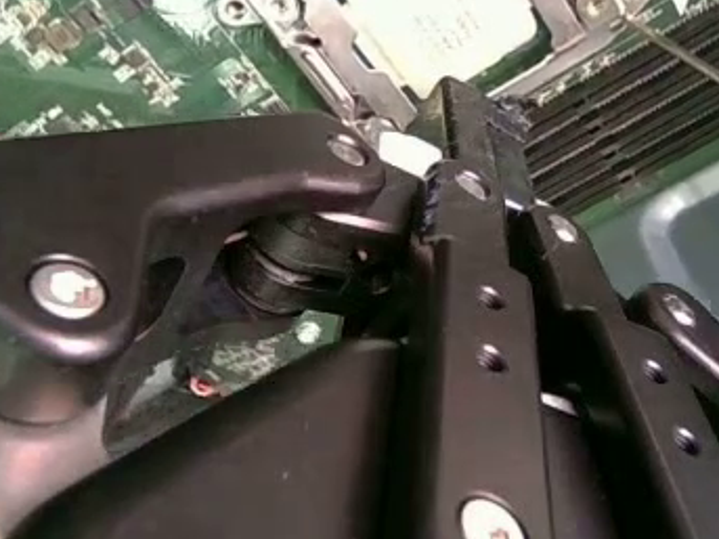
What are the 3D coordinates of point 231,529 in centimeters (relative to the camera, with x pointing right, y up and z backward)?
(-0.9, -1.9, -6.4)

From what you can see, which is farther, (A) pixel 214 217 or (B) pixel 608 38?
(B) pixel 608 38

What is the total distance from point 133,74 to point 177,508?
0.19m

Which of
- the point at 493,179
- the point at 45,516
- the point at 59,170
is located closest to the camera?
the point at 45,516

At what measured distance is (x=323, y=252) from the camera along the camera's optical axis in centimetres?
11.1

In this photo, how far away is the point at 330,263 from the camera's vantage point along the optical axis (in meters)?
0.11

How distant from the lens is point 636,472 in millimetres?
81

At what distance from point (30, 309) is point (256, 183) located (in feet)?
0.12

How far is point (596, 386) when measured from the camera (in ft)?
0.31

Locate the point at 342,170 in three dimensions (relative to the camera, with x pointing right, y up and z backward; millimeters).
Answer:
(-2, 13, -109)

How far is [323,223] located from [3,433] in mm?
50

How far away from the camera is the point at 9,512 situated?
65mm

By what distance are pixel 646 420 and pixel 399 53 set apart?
0.15 metres

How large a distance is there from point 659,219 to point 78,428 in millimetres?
213

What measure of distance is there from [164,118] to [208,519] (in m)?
0.19

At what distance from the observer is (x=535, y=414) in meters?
0.08

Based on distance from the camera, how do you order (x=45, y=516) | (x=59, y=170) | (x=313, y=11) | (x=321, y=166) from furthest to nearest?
(x=313, y=11), (x=321, y=166), (x=59, y=170), (x=45, y=516)

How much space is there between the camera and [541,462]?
7.4 centimetres

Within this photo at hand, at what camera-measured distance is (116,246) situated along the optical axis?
77 millimetres

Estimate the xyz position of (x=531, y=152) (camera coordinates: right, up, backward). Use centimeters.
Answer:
(5.1, 3.5, -24.4)

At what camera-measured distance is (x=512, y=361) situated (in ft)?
0.28

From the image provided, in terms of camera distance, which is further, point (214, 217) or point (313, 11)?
point (313, 11)

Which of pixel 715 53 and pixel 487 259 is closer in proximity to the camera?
pixel 487 259
